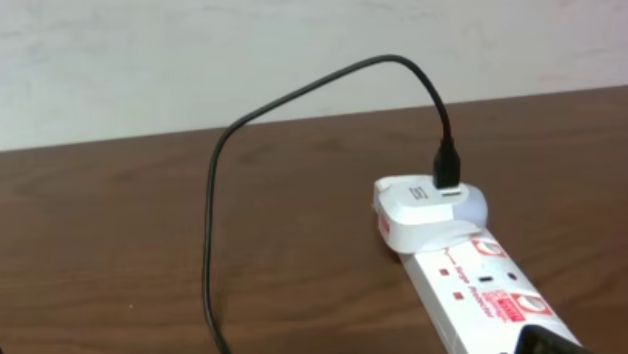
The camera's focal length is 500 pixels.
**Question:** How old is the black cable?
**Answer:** Can't tell from the photo.

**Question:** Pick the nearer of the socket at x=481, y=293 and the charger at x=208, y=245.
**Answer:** the socket

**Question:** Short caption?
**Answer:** Black cable plugged into a white adapter

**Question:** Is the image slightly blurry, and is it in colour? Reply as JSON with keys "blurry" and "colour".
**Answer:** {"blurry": true, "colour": true}

